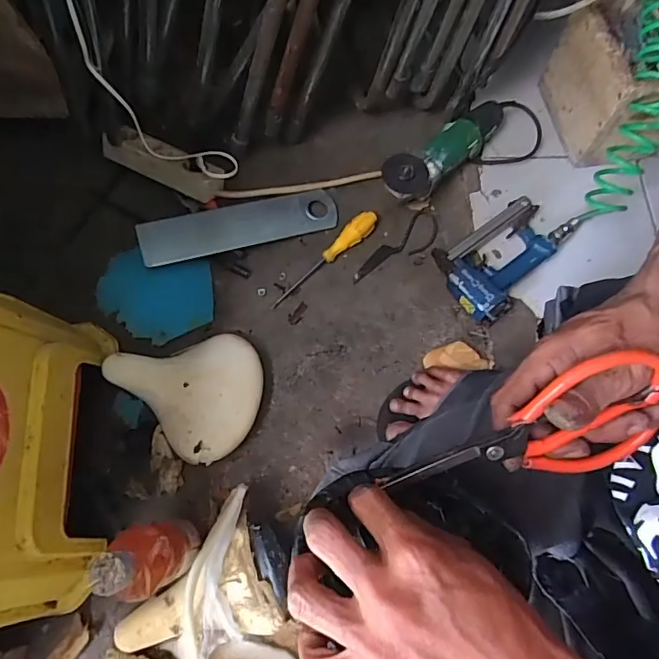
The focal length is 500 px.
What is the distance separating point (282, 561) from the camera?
1.846ft

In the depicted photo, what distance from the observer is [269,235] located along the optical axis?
77.8 centimetres

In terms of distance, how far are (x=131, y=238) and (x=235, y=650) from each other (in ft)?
1.995

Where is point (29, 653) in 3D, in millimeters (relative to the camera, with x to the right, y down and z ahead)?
(-364, 394, 604)

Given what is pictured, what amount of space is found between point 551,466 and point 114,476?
1.808 feet

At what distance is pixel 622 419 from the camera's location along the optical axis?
1.082 ft

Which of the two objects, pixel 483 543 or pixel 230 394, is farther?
pixel 230 394

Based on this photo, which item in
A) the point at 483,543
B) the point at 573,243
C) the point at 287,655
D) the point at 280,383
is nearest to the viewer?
the point at 483,543

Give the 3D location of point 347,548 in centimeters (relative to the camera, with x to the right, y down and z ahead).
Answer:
(0.9, 11.3, 25.8)

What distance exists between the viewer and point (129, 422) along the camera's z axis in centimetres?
69.9

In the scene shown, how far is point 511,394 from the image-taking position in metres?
0.348

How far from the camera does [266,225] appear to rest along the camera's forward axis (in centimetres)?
78.2

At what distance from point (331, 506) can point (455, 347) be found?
45.9 centimetres

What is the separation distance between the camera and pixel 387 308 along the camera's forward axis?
2.512 feet

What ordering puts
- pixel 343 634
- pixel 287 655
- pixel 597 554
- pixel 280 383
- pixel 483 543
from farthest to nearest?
pixel 280 383, pixel 287 655, pixel 597 554, pixel 483 543, pixel 343 634

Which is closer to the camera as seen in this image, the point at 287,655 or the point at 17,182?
the point at 287,655

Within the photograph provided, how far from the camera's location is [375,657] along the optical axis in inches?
9.48

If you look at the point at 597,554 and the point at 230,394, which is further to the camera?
the point at 230,394

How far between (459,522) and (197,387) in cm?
43.0

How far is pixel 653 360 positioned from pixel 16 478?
0.576 meters

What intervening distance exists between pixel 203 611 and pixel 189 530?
0.292ft

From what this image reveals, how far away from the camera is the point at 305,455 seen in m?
0.688

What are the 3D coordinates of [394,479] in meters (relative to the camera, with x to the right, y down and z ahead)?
(0.043, 0.101, 0.335)
